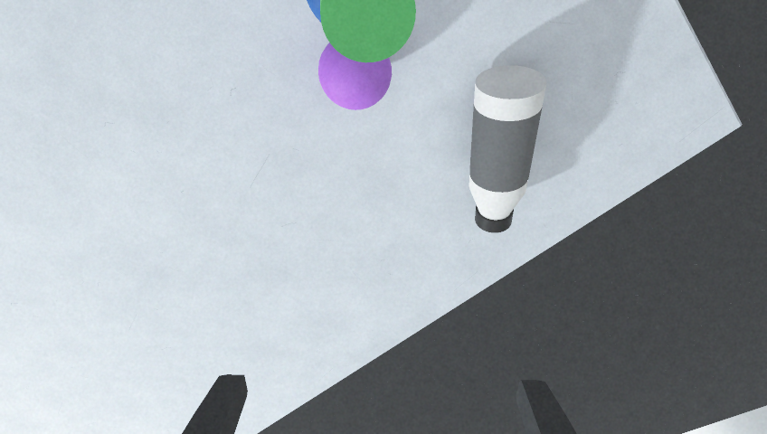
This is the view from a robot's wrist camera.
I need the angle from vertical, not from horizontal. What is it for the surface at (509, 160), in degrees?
84
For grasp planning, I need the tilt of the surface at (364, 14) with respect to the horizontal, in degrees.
0
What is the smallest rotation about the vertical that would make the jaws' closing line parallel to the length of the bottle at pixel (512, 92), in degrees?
84
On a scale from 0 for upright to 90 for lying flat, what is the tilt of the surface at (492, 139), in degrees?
50
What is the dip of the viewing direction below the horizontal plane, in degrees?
45
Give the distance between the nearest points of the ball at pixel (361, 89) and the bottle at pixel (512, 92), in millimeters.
55
